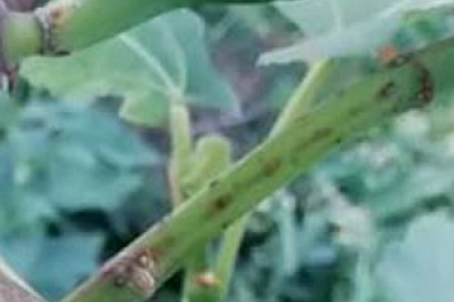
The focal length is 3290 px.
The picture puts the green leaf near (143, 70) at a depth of 22.0in.
